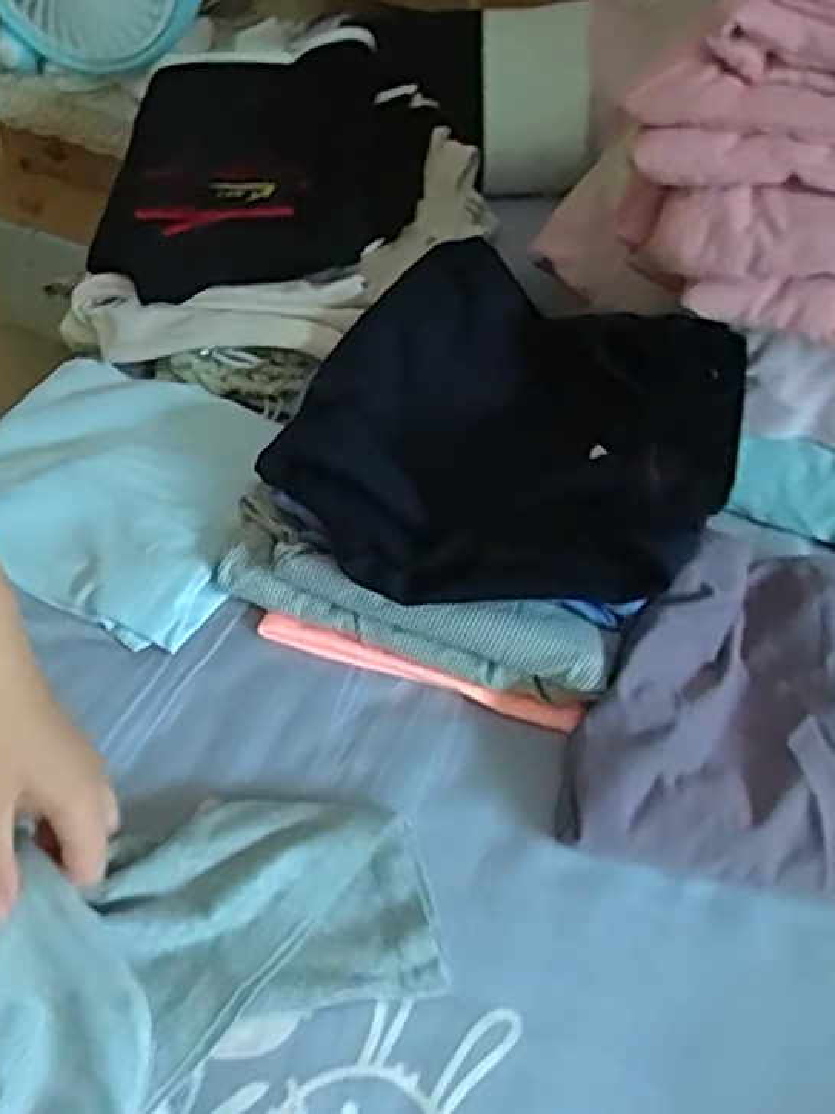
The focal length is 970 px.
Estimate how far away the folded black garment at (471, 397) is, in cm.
55.5
